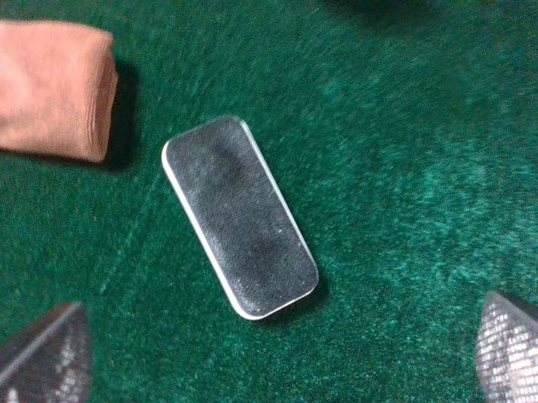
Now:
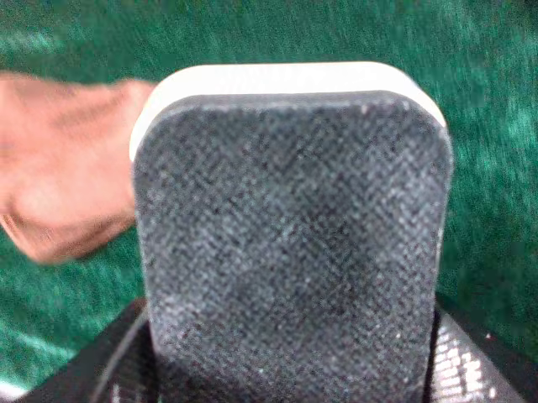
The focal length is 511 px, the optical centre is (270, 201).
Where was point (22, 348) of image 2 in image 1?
out of view
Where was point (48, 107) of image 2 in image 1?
out of view
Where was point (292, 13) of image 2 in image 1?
out of view
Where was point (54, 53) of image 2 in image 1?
out of view
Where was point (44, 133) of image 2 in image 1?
out of view
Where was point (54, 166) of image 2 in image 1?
out of view
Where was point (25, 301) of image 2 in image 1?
out of view
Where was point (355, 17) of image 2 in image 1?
out of view
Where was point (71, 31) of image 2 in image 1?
out of view
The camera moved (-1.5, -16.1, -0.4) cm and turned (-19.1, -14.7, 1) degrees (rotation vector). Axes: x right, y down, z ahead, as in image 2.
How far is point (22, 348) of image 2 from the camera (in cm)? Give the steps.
Same point in image 1: out of view, so can't triangulate
Depth by eye ≈ 38.1 cm
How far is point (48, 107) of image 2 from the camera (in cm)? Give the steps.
Same point in image 1: out of view, so can't triangulate
Depth by eye ≈ 31.5 cm
